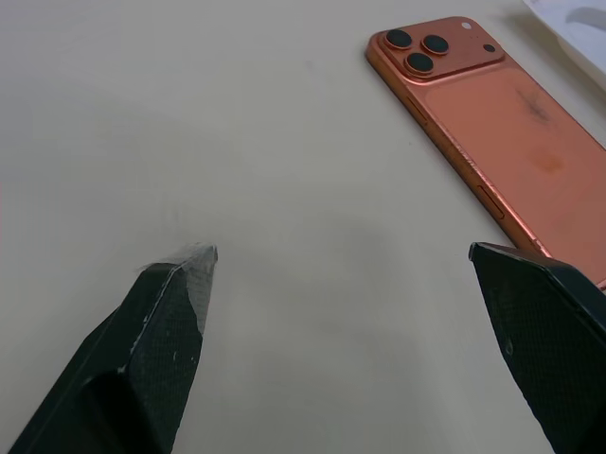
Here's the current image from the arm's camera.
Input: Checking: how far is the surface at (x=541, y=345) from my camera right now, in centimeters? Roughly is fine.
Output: It's roughly 7 centimeters from the lens.
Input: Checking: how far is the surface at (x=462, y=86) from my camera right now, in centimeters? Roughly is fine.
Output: It's roughly 19 centimeters from the lens.
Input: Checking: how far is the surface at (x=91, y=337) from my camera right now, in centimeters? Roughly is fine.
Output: It's roughly 6 centimeters from the lens.
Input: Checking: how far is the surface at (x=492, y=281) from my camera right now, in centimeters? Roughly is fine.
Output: It's roughly 9 centimeters from the lens.
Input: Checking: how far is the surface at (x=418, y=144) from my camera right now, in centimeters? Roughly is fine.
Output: It's roughly 18 centimeters from the lens.
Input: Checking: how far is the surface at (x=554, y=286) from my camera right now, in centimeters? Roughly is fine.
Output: It's roughly 7 centimeters from the lens.
